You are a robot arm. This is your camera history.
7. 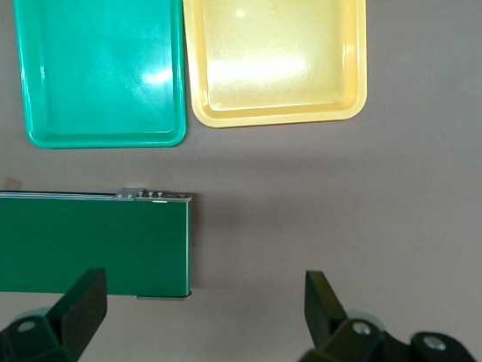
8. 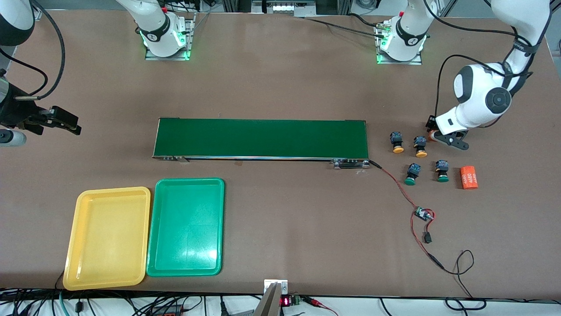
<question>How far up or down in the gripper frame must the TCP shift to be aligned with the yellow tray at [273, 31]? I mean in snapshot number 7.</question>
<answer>Up: 0.208 metres</answer>
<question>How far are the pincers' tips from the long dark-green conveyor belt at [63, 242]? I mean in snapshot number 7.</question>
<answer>About 0.422 metres</answer>
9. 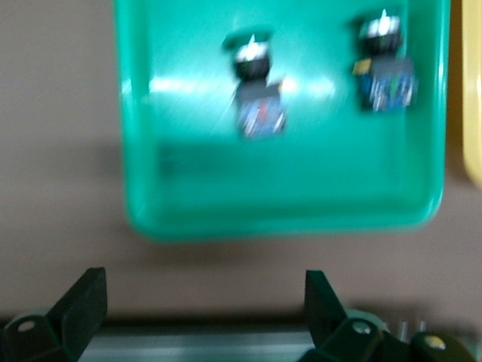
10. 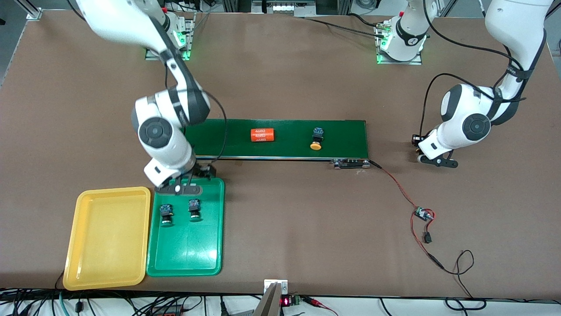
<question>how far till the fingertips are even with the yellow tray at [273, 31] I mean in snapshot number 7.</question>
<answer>About 0.386 metres</answer>
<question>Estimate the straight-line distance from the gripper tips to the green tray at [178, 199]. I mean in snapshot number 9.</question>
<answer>About 0.128 metres</answer>
